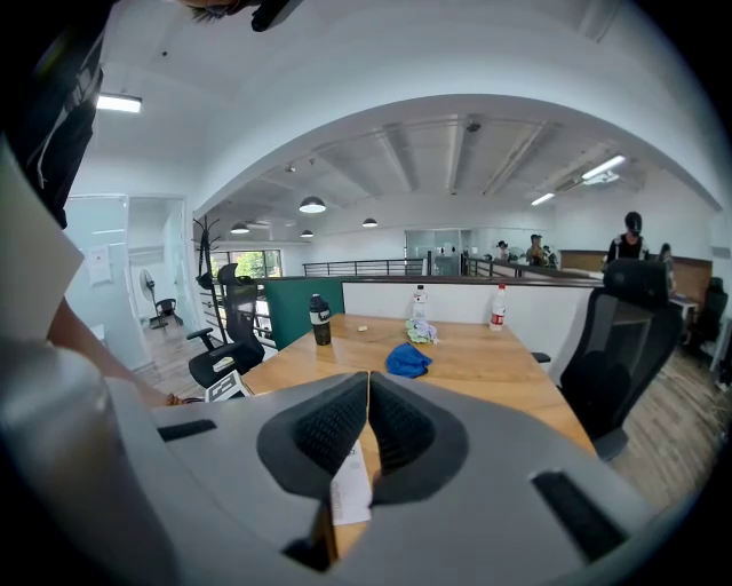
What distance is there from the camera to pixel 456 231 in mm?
5194

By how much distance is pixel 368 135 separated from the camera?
263.6 centimetres

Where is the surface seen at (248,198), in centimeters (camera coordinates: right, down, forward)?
(-361.8, -271.6, 425.5)

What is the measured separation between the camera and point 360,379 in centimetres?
9.8

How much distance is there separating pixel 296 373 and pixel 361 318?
535mm

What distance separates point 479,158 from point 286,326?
502.2 cm

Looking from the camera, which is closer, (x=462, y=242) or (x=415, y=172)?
(x=415, y=172)

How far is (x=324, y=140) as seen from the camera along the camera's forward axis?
111.9 cm

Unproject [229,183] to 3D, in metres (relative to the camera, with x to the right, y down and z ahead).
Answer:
(-1.579, -1.189, 1.460)

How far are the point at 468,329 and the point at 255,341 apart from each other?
59.05 inches

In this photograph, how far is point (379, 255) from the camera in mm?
6282

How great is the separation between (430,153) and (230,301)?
4699 millimetres

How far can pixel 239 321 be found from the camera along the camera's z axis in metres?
1.221

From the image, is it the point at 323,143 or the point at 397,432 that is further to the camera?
the point at 323,143

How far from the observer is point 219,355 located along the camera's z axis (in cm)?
85.5

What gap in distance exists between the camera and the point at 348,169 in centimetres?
396.1

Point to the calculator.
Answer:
(350,485)

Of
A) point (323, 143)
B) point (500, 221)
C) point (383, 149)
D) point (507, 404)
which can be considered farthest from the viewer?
point (500, 221)
